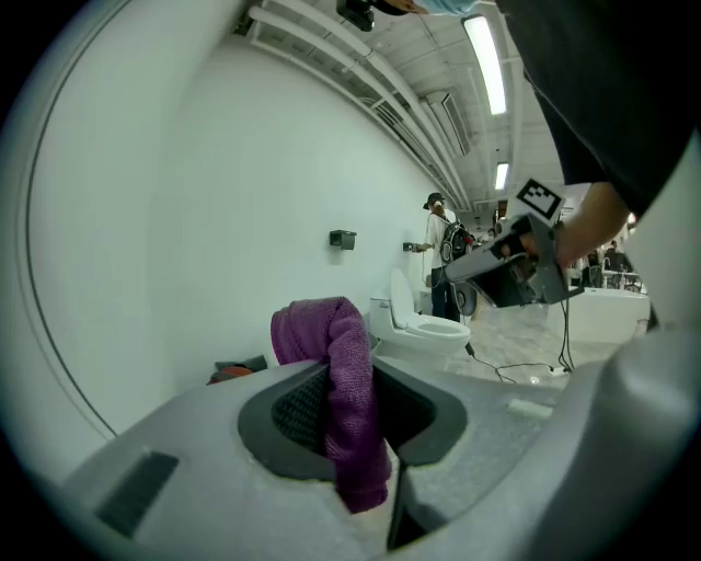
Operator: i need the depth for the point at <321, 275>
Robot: Approx. 1.150 meters
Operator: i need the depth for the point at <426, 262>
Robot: Approx. 2.475 meters
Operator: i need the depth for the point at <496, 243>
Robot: Approx. 0.164 meters
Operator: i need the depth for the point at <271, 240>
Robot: Approx. 0.880 meters
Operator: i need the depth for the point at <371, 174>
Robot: Approx. 1.510 meters
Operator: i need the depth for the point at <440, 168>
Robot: Approx. 2.456 meters
